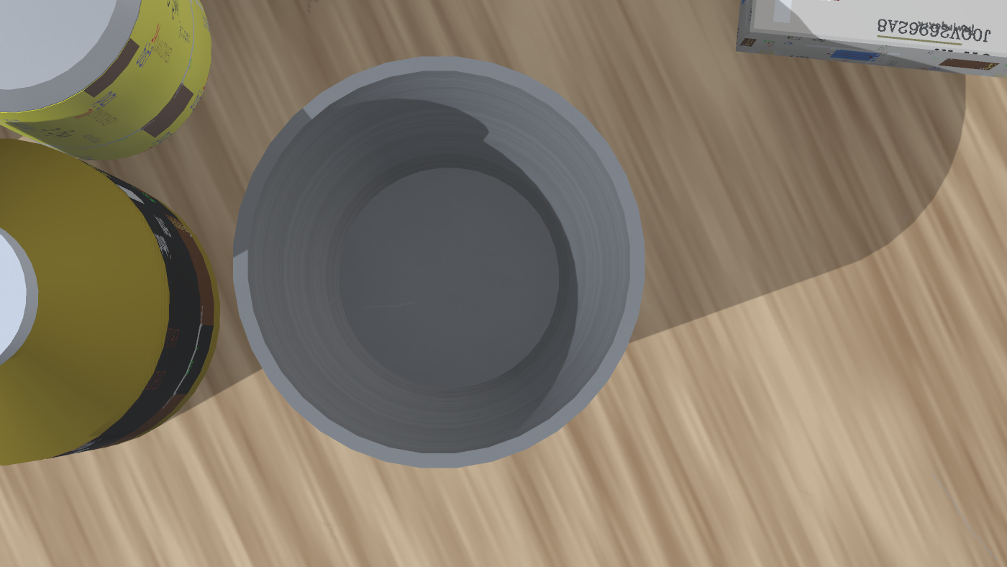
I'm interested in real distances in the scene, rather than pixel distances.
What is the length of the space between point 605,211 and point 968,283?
124mm

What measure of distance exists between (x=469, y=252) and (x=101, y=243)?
145 millimetres

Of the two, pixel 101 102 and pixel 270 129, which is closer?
pixel 101 102

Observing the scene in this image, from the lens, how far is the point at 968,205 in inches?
26.43

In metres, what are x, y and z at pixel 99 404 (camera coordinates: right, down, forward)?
(-0.079, 0.024, 0.547)

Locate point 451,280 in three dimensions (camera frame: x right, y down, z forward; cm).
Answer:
(-1.2, -0.1, 66.7)

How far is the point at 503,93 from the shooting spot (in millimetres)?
577

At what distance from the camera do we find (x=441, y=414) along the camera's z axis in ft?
2.039

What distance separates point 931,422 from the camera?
0.670 m

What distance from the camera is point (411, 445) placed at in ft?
1.877

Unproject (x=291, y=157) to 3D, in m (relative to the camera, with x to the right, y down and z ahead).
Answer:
(-0.044, -0.026, 0.577)

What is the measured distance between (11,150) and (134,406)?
0.060 m

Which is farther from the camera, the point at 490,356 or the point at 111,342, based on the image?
the point at 490,356

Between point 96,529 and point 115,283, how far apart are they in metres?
0.143

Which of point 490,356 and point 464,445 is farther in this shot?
point 490,356

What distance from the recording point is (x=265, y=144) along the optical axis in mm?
672

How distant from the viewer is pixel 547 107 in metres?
0.570

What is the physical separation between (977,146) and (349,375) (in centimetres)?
16.5

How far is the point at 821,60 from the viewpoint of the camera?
67.2 centimetres

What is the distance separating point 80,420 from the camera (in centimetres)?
54.6

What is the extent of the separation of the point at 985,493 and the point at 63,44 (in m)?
0.259
